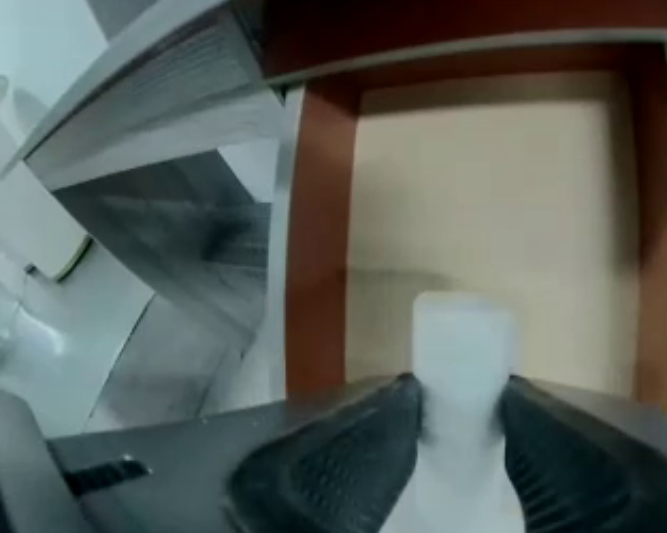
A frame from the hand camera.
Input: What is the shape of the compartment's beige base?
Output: Roughly rectangular.
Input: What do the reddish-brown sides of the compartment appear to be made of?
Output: Wood or a wood-like material.
Input: The open drawer at pixel x=499, y=188: more than 7 cm from the lens or not? (yes/no)
Output: Yes
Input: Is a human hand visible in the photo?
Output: No, none is visible.
